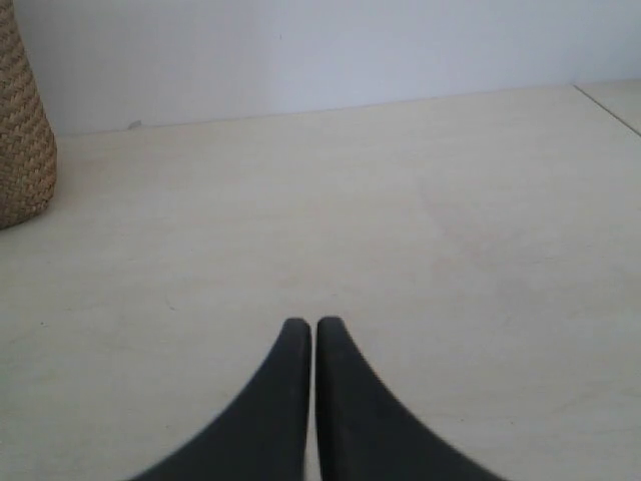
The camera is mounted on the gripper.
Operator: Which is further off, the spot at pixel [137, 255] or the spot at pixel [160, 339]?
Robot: spot at pixel [137, 255]
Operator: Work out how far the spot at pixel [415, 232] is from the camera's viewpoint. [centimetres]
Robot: 43.4
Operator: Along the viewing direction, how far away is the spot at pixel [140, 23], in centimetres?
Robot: 60.3
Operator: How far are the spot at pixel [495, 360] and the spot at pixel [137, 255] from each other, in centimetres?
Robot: 30.7
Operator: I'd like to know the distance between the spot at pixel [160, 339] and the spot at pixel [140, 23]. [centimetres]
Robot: 41.8
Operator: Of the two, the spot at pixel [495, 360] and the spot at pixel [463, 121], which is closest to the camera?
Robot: spot at pixel [495, 360]
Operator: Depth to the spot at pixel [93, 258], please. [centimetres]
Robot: 44.6
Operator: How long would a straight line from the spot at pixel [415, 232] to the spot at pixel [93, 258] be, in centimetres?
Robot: 28.8
